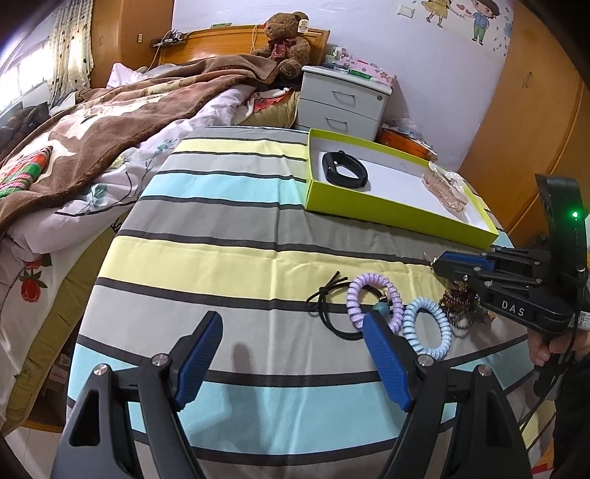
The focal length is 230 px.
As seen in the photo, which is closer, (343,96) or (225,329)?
(225,329)

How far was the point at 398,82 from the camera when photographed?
3.094ft

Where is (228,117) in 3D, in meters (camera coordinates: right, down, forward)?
(-0.182, -0.395, 0.554)

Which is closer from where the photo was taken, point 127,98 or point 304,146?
point 304,146

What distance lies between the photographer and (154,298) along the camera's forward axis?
13.9 cm

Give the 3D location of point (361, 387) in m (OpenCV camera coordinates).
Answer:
(0.045, 0.086, 0.124)

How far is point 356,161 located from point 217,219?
189 mm

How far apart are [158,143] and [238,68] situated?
0.706 meters

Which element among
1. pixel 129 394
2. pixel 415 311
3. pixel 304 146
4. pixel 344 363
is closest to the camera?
pixel 129 394

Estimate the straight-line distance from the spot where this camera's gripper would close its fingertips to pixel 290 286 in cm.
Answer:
3.5

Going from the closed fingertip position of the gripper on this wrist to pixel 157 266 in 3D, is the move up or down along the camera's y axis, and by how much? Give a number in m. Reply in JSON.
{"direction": "up", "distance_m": 0.024}

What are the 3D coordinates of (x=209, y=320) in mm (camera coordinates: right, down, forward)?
(-40, 32, 101)

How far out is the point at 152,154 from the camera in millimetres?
378

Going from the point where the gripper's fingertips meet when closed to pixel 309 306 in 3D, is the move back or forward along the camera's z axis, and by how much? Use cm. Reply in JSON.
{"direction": "forward", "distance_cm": 2.5}

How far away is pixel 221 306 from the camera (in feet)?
0.478

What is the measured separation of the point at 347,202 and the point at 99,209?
1.337 feet

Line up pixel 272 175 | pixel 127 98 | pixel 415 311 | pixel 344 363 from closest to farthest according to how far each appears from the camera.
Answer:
1. pixel 344 363
2. pixel 415 311
3. pixel 272 175
4. pixel 127 98

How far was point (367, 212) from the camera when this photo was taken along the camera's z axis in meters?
0.212

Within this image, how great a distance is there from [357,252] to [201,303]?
13.5 centimetres

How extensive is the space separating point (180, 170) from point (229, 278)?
0.166 m

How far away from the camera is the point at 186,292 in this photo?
147 mm

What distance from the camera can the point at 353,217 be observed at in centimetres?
22.1

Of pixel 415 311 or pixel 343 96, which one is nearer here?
pixel 415 311

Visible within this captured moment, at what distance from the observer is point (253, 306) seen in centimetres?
15.0

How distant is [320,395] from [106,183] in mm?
470

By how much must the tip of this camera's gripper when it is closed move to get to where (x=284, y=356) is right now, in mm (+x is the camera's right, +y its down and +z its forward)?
(-4, 29, 1)

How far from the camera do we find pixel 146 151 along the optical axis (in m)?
0.373
